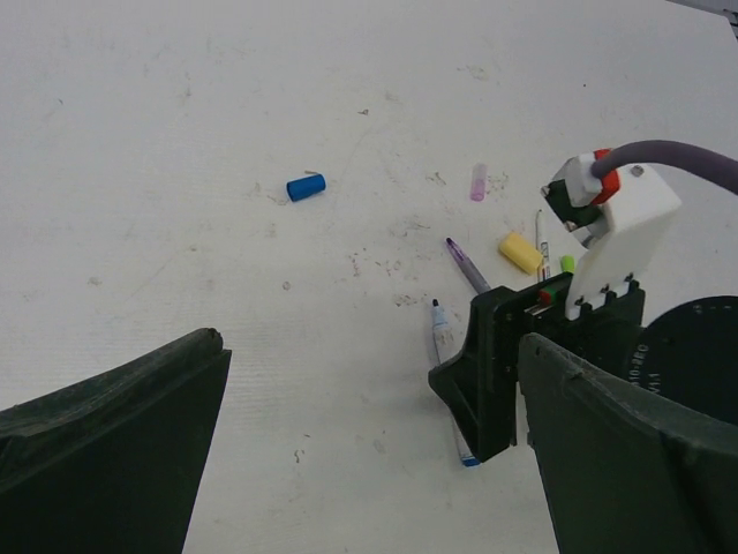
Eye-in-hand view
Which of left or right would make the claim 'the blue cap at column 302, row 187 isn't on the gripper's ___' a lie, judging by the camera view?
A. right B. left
B. left
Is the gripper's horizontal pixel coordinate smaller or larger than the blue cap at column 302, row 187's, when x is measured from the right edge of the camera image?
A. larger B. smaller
B. smaller
